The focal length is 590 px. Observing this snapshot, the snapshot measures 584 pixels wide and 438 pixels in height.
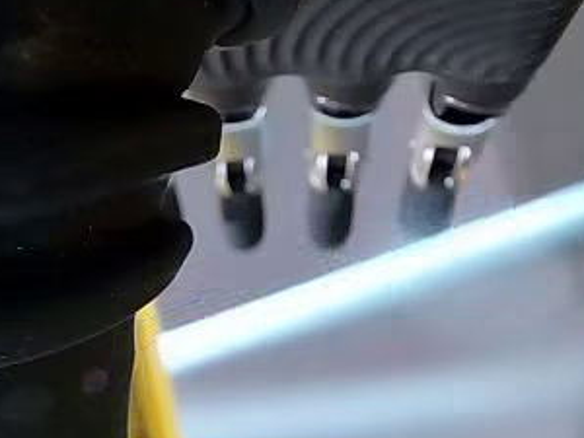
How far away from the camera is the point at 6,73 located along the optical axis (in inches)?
2.13

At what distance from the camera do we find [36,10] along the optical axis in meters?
0.05

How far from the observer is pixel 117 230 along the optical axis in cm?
7.0

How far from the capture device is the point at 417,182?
17.9cm

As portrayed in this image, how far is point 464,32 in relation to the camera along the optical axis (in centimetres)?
10.5

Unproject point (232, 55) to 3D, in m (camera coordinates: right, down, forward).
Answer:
(-0.010, -0.027, 0.103)

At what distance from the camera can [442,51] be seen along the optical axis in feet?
0.36

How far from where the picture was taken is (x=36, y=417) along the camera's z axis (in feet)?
0.24

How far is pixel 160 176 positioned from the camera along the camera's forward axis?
0.236 ft

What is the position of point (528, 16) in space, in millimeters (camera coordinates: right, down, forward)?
(37, -31, 102)

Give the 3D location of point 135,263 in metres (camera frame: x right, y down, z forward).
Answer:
(-0.019, 0.005, 0.070)

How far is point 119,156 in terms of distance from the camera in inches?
2.52
